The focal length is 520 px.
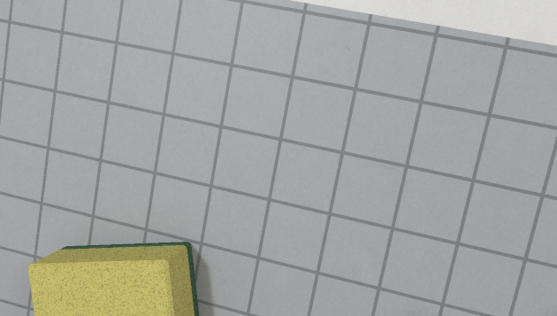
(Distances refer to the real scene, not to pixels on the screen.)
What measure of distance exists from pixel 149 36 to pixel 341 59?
112 mm

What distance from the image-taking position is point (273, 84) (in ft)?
0.954

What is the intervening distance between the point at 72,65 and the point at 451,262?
0.814 ft

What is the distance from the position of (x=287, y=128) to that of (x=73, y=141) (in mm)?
134

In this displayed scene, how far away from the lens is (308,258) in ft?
0.984

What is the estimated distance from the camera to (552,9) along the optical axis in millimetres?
257

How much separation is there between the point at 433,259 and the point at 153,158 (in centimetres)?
17.1

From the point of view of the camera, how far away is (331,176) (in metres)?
0.291

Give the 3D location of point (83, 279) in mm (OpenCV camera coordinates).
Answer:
(-107, 67, 290)

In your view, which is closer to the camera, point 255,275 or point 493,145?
point 493,145

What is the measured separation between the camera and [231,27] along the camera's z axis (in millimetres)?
292

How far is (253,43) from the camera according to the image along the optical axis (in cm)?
29.0

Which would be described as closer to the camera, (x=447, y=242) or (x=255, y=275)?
(x=447, y=242)

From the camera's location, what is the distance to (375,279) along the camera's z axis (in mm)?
293

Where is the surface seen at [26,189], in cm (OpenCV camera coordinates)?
(-15.8, 2.0, 33.2)

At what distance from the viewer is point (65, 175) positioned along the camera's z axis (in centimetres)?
32.5
